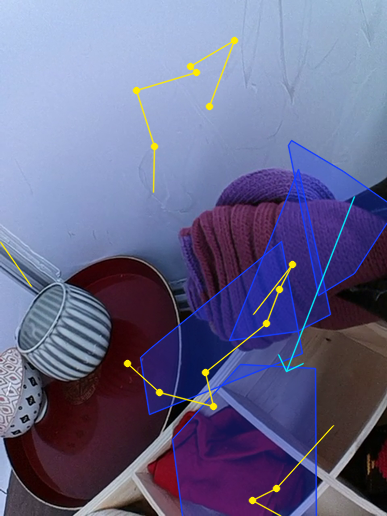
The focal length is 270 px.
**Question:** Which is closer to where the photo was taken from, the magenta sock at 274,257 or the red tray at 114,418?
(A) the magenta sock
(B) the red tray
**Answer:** A

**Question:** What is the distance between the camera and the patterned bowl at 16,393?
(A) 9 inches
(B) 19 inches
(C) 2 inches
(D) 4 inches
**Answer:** A

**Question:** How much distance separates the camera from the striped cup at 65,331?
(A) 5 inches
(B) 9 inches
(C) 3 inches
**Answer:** B

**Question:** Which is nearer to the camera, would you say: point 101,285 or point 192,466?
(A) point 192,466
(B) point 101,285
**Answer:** A

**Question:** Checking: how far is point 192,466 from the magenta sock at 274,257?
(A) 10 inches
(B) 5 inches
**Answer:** B

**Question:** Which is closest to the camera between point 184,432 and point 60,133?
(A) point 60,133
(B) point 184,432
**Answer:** B

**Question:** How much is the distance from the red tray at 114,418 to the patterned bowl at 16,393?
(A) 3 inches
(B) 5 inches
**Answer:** B

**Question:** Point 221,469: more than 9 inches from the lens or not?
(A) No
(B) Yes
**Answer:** A

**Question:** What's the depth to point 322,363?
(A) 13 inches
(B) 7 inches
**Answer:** B

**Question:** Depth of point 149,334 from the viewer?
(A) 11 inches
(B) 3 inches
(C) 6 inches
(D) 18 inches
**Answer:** A

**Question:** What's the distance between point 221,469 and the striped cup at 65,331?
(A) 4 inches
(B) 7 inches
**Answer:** B

